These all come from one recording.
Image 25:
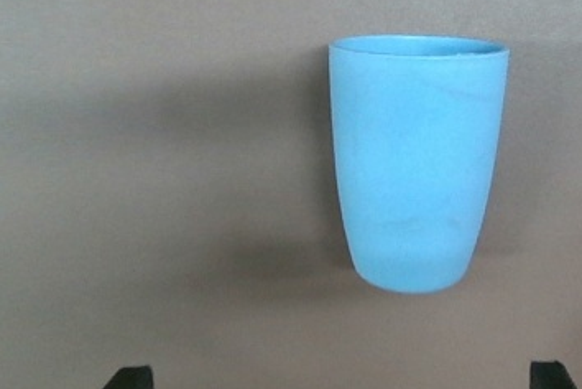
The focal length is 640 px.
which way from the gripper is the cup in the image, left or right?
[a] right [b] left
[a] right
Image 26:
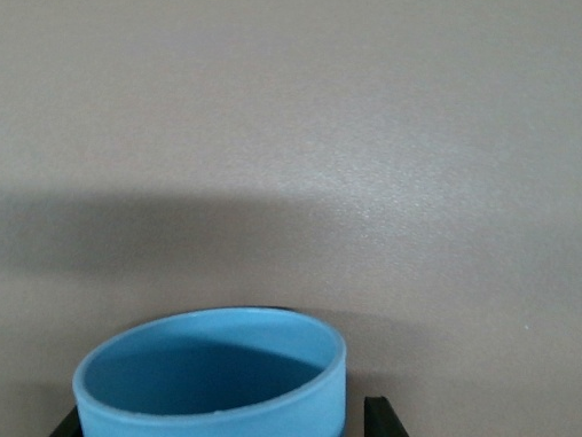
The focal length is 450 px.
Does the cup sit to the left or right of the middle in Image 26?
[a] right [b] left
[b] left
